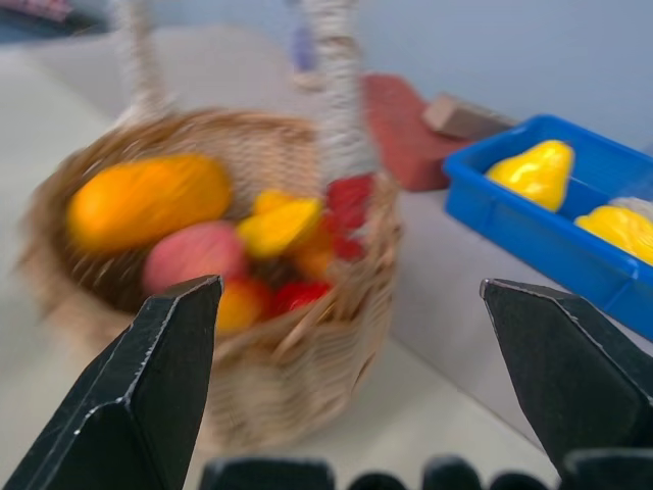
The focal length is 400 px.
Need the camera-distance difference: the spot at pixel <211, 208> minus the spot at pixel <584, 388>. (in inches) Roughly is fine.
~8 inches.

Where along the depth axis is the wicker basket at pixel <296, 383>, counting from the camera in inches? Roughly is fine.
~6 inches.

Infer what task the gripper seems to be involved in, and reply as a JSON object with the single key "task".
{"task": "moving toy fruit between containers"}

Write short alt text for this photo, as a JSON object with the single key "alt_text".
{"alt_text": "A robot gripper in front of a wicker basket of colorful fruit, with a blue plastic bin holding yellow items to the right"}

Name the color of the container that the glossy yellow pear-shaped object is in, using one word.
Blue

